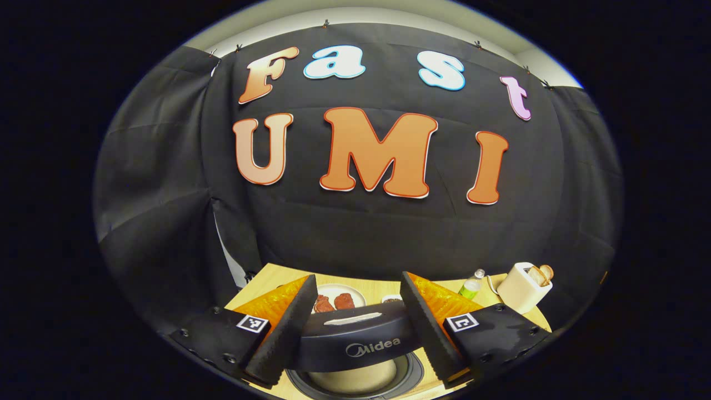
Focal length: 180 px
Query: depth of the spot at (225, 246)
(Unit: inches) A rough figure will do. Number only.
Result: 31
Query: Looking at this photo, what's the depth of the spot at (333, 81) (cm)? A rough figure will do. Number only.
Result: 48
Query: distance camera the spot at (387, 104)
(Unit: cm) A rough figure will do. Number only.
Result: 49
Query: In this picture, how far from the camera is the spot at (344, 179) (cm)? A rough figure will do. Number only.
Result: 58
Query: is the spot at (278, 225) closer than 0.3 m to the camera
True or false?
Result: false
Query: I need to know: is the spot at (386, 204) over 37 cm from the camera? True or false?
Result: true
